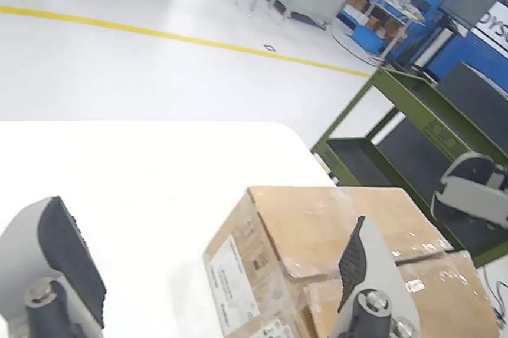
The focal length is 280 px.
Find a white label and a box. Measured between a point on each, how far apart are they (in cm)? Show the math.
White label: pixel (233, 293), depth ≈ 35.5 cm
Box: pixel (272, 261), depth ≈ 28.9 cm
Difference in the image plane ≈ 6.5 cm
Depth difference = 35.5 - 28.9 = 6.6 cm
Distance = √(difference in the image plane² + depth difference²) = √(6.5² + 6.6²) = 9.3 cm
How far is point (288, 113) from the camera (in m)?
2.27
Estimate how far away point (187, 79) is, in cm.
198.3
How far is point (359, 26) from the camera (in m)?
4.62
